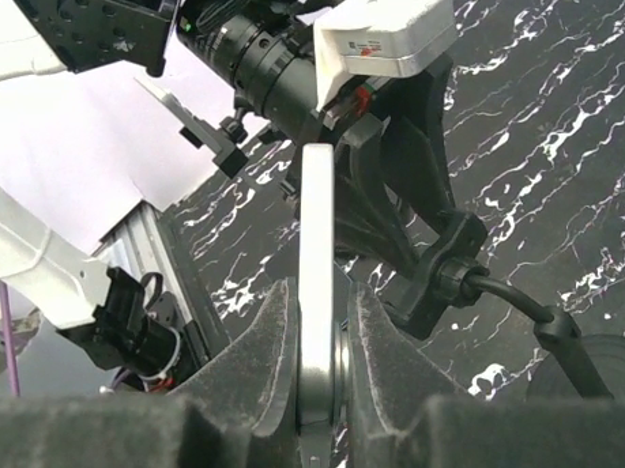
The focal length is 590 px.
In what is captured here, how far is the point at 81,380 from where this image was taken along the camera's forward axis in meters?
0.793

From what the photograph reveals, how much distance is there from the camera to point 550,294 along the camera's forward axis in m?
0.487

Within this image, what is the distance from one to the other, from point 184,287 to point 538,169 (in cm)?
46.1

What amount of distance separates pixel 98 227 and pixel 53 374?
0.765 feet

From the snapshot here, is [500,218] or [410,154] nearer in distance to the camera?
[410,154]

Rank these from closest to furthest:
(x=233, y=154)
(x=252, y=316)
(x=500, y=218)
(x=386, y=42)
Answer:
(x=386, y=42)
(x=233, y=154)
(x=500, y=218)
(x=252, y=316)

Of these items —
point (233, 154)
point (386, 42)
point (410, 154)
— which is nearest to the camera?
point (386, 42)

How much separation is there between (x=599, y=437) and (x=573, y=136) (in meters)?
0.587

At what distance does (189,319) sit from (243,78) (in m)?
0.460

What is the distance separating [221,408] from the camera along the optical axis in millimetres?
75

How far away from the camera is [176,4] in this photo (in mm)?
312

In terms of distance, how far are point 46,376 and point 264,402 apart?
0.869 meters

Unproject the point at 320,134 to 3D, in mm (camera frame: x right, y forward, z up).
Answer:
(4, 302, 52)

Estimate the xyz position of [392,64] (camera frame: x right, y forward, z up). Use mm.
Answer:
(34, 246, 72)

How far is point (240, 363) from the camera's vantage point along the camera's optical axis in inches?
3.58

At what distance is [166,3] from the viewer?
0.312 m

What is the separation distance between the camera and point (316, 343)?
0.120 m

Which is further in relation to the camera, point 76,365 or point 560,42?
point 76,365

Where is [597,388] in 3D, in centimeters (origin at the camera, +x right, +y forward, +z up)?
(17.1, 34.8, -9.3)

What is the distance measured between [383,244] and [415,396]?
26.8 cm

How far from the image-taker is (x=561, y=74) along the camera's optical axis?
0.610 m

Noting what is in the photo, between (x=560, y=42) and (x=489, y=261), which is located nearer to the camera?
(x=489, y=261)

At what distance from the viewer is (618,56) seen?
57.9 cm
